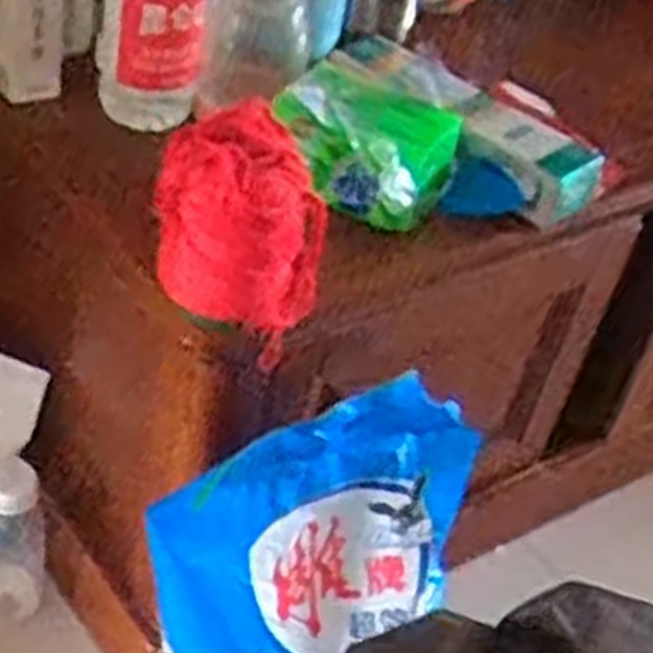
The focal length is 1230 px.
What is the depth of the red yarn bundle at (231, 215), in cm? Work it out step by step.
Endpoints: (258, 96), (258, 363)
Real size ~ 14.9 cm
Apparent size = 363 - 96 = 267 px
Distance = focal length * real size / apparent size = 1230 * 14.9 / 267 = 68.6 cm
